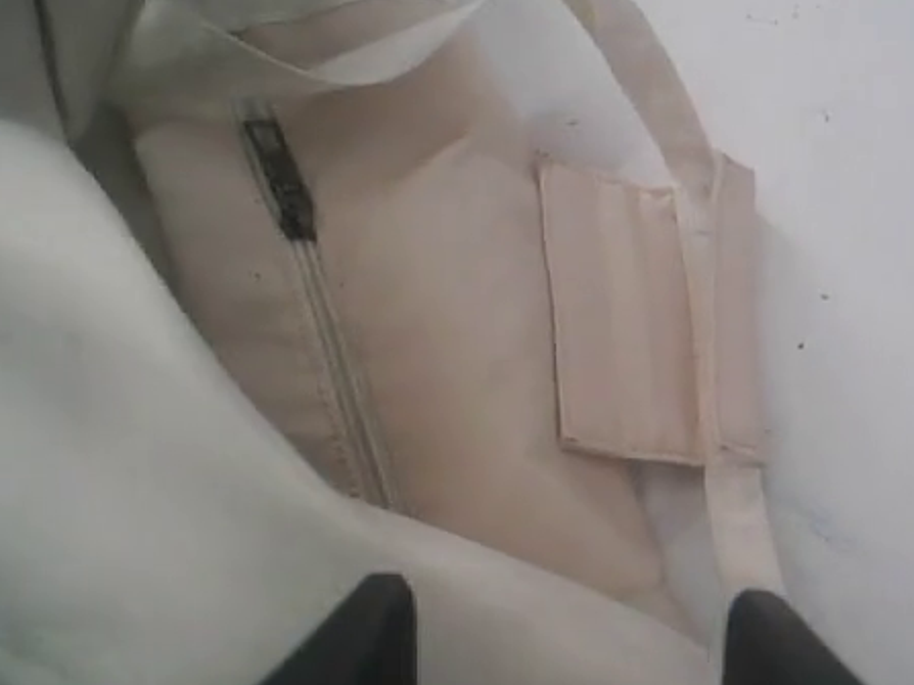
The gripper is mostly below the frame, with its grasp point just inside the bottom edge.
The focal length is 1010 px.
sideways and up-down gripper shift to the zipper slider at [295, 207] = 0.082 m left and 0.018 m up
